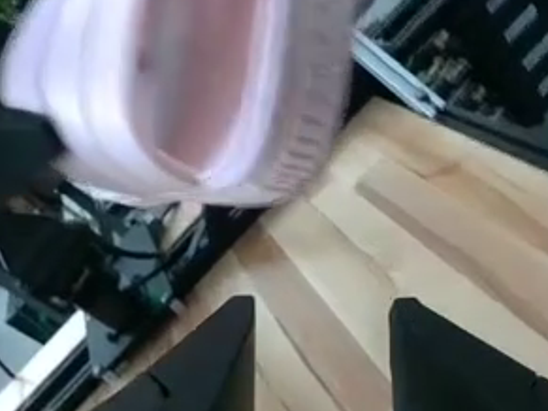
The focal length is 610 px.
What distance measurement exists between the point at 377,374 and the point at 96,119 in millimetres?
317

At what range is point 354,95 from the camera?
664mm

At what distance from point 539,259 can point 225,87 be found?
311 millimetres

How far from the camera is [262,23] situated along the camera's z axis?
14.6 centimetres

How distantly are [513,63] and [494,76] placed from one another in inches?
1.04

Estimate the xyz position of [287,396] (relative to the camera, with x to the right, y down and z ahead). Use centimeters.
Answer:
(1.0, 15.1, 47.8)

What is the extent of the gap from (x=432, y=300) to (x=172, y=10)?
1.091 ft

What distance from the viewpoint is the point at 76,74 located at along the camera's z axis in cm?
18.3

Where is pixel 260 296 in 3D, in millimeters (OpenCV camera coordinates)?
(-13, 88, 583)

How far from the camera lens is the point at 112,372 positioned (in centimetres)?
66.1

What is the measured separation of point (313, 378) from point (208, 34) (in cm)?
35.8

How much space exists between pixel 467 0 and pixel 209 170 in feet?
1.924

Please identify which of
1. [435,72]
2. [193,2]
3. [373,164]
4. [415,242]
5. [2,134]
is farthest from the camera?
[435,72]

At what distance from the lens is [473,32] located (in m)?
0.670

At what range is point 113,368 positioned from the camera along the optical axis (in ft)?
2.164

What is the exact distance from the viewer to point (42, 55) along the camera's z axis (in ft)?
0.649

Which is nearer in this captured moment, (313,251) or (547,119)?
(313,251)

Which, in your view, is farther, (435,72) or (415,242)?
(435,72)

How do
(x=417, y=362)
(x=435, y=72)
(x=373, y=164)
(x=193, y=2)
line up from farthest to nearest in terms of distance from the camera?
(x=435, y=72)
(x=373, y=164)
(x=193, y=2)
(x=417, y=362)

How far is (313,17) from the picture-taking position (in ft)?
0.468

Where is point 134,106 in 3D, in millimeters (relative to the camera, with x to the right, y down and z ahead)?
(-38, -27, 166)

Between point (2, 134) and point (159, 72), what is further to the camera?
point (2, 134)

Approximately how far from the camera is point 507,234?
1.414 ft
